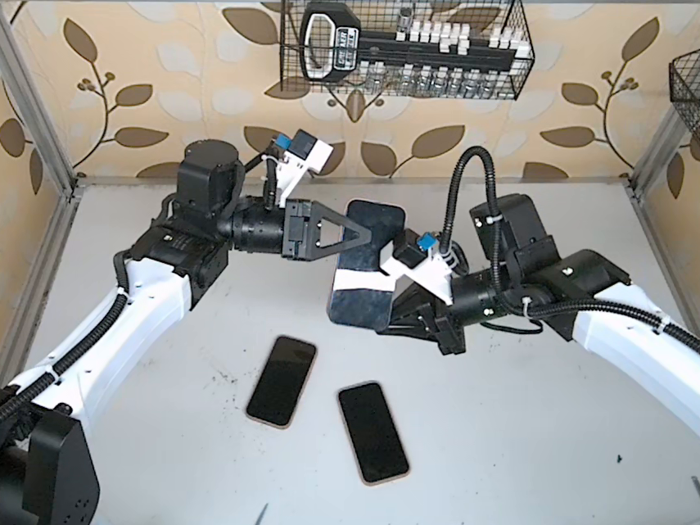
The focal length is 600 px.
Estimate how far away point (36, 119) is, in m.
1.137
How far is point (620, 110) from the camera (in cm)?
112.0
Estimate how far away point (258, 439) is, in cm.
89.8
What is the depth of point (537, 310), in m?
0.583
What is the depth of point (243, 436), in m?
0.901
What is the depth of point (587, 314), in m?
0.541
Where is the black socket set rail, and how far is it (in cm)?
(335, 46), 85.2 cm
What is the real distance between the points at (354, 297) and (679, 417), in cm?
33.1
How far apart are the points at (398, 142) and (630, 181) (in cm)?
49.8
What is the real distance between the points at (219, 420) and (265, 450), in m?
0.086
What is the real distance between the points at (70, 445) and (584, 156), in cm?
109.2
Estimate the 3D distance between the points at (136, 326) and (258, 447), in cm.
43.8
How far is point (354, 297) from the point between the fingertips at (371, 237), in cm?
7.2
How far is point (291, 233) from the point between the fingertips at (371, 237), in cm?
10.1
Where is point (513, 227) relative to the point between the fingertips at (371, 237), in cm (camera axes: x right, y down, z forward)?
14.0, -0.9, -6.8
